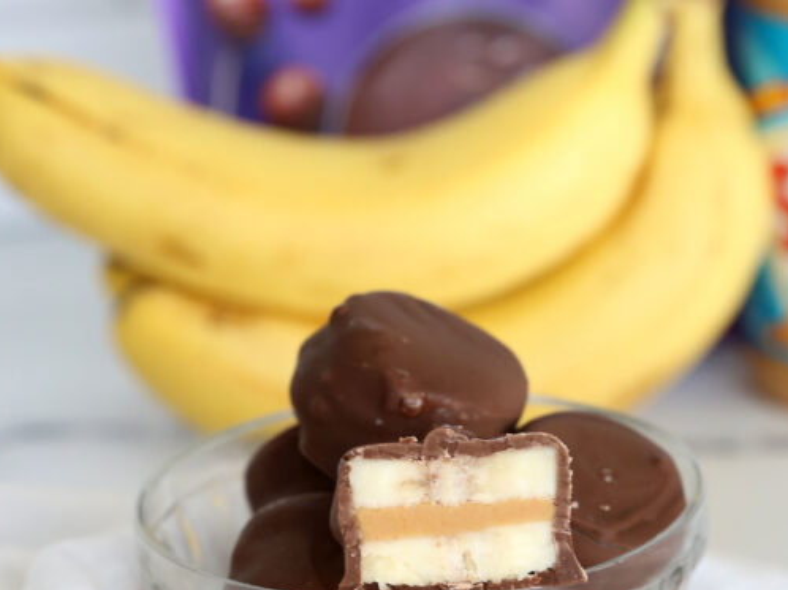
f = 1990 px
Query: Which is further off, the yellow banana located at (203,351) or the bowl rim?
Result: the yellow banana
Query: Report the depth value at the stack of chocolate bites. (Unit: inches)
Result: 11.5 in
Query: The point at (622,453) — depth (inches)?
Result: 12.5 in
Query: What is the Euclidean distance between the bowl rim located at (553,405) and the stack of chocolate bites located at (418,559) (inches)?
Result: 3.0 in
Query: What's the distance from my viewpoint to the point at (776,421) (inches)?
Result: 20.1 in
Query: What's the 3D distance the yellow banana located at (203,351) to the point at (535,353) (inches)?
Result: 3.0 in
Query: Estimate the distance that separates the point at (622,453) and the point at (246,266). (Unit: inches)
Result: 6.0 in
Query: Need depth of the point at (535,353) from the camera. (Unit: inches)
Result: 18.1 in
